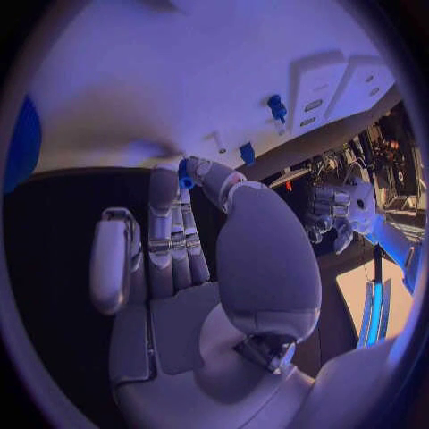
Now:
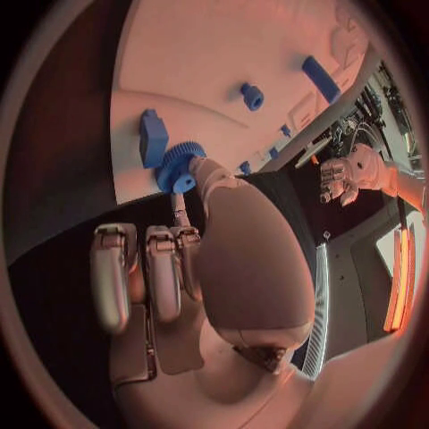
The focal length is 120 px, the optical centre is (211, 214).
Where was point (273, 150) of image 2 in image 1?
[247, 147]
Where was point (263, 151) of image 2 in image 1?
[227, 141]
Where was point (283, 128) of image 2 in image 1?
[274, 100]
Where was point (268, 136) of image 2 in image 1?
[239, 102]
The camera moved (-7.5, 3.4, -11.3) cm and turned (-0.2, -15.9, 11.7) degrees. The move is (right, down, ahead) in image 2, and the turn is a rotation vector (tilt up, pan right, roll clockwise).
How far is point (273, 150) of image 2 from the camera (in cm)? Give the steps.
In image 1: (247, 147)
Lens distortion: too large to triangulate
Depth by eye ≈ 25.4 cm
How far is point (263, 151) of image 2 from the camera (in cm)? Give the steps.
In image 1: (227, 141)
Lens distortion: too large to triangulate
Depth by eye ≈ 24.4 cm
